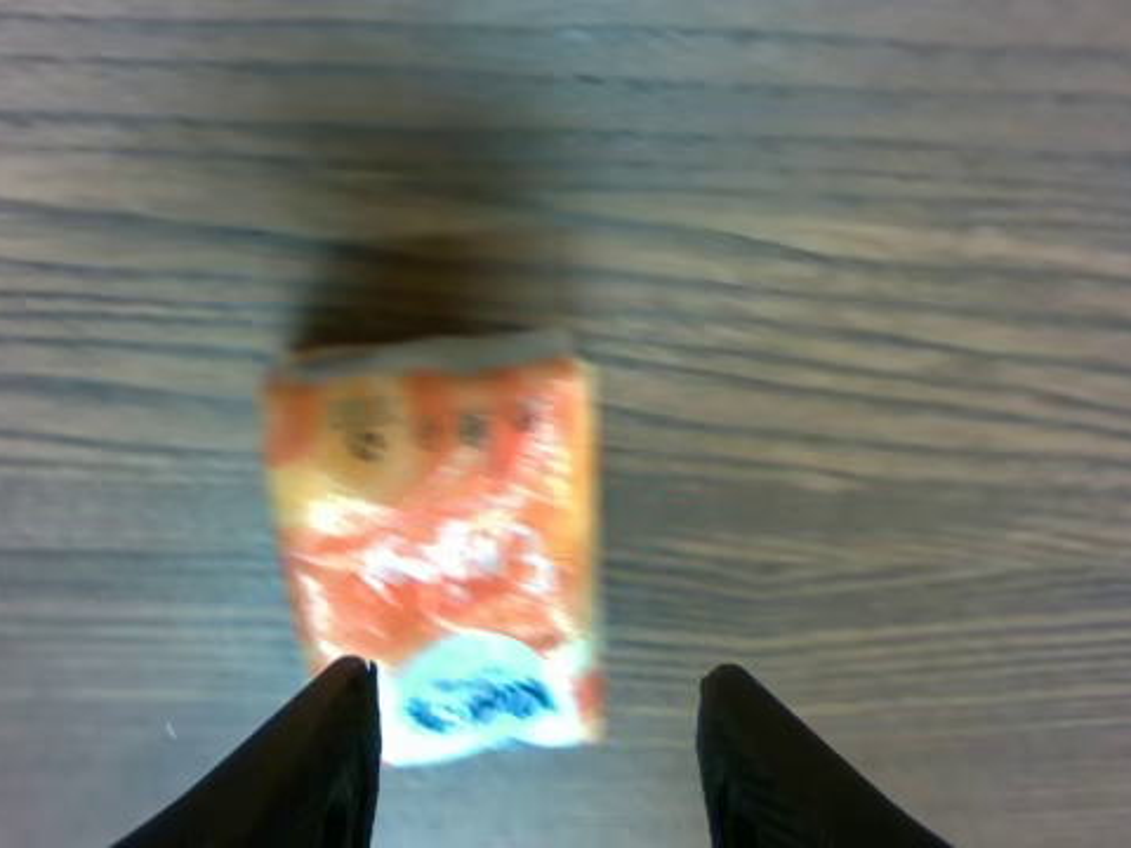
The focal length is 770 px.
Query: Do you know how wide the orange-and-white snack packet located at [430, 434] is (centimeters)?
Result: 5.0 centimeters
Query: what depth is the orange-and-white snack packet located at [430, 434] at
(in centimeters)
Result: 11.7 centimeters
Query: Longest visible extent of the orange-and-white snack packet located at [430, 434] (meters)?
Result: 0.073 meters
